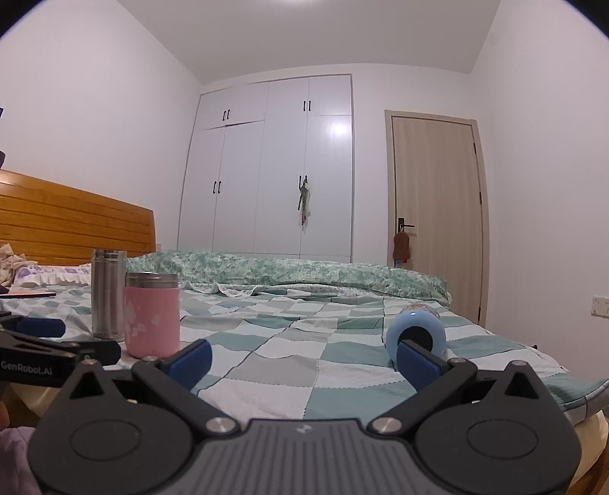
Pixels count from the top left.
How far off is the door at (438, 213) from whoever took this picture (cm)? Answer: 220 cm
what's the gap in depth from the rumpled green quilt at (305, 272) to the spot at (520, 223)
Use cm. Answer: 40 cm
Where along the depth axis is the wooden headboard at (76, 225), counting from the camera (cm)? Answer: 138 cm
